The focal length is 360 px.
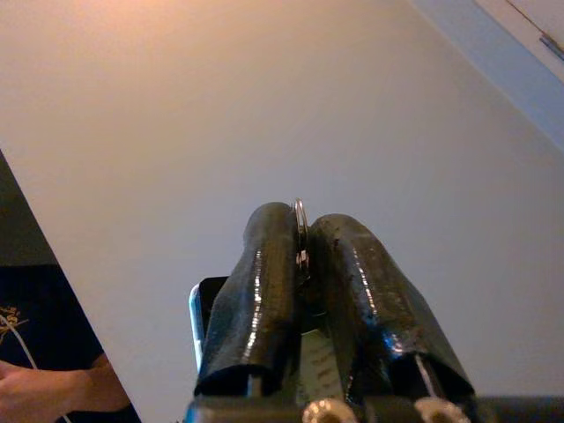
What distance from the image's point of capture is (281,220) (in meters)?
0.082

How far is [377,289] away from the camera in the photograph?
62mm

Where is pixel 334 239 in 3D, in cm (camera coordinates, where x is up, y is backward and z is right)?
(-0.7, -7.8, 1.1)

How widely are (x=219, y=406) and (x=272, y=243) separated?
0.098ft

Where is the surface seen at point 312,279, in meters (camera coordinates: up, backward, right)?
(-0.018, -0.092, 0.008)

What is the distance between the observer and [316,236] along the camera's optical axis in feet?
0.286

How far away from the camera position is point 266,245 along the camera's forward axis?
7.1 centimetres

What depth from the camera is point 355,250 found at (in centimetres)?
7.1

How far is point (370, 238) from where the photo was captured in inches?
2.99

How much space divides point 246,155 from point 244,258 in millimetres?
559

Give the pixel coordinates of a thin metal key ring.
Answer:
(300,227)

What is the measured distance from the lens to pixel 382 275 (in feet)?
0.212

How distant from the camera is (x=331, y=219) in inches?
3.43
